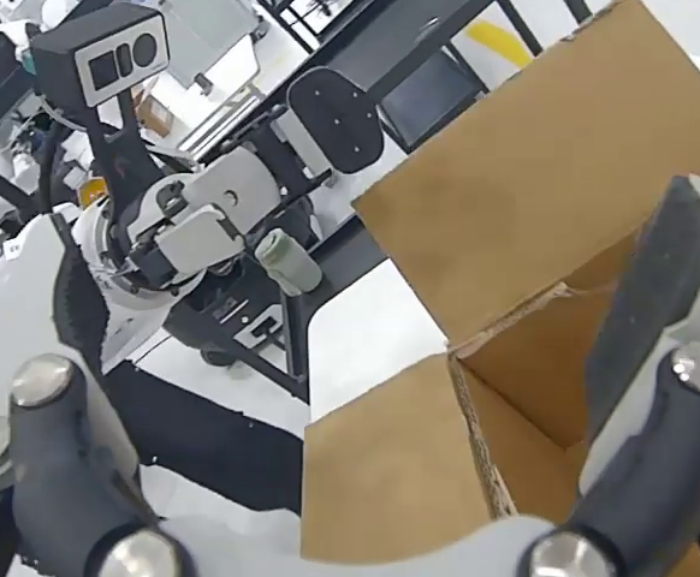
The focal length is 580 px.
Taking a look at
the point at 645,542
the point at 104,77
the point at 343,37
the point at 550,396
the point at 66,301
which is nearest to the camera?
the point at 645,542

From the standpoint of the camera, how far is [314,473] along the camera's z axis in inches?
16.33

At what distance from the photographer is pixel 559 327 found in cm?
39.2

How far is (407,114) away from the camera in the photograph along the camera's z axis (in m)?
1.875

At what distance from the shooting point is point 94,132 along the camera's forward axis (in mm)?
304

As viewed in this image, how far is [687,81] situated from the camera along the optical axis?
0.313m

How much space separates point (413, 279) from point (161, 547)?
0.340m

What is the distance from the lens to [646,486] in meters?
0.070

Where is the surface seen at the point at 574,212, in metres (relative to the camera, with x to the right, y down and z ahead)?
(0.139, -0.042, 0.356)

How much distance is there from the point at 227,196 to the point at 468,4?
56.0 cm

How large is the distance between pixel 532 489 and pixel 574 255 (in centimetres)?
13.7

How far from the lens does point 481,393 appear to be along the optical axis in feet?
1.282

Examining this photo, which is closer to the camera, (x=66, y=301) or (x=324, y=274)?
(x=66, y=301)

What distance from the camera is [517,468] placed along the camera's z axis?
36.4 cm

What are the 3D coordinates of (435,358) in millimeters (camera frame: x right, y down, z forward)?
(56, 49, 401)

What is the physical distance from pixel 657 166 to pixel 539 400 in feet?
0.616

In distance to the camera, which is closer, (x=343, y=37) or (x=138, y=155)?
(x=138, y=155)

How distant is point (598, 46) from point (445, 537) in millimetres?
284

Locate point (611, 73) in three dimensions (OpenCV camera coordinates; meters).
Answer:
(0.157, -0.122, 0.324)

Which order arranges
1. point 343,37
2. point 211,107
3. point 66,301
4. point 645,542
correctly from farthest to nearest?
point 211,107, point 343,37, point 66,301, point 645,542

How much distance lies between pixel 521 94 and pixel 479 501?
0.228 meters

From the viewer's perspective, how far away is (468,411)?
0.365 meters

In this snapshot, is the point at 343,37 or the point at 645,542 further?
the point at 343,37
